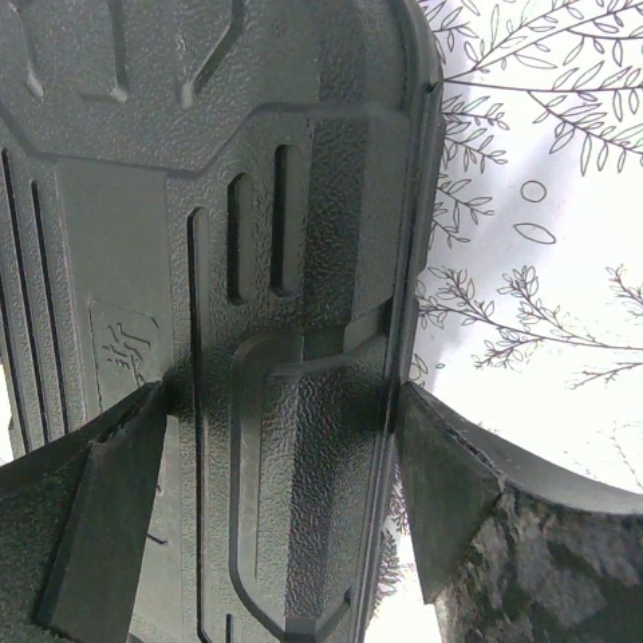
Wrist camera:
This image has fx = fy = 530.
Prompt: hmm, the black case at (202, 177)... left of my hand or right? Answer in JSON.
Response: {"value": "left"}

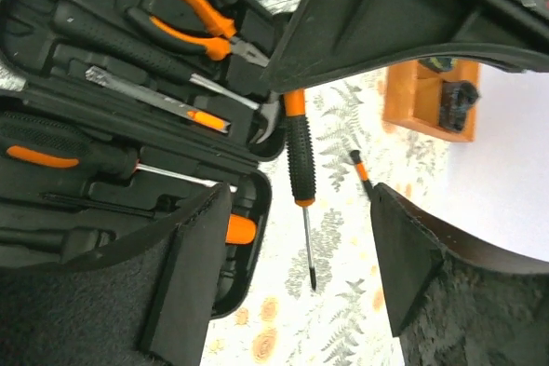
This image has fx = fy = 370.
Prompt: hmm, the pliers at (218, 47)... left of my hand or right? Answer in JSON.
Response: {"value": "left"}

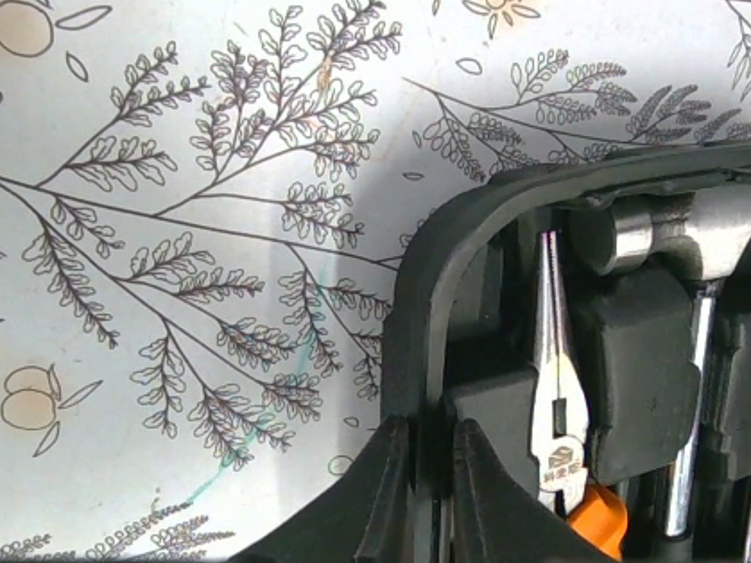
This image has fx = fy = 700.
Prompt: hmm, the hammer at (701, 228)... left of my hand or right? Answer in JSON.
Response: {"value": "right"}

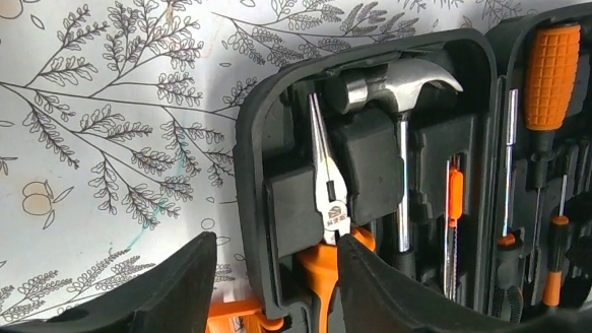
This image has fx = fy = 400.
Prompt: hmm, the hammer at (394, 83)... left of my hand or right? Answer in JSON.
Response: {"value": "right"}

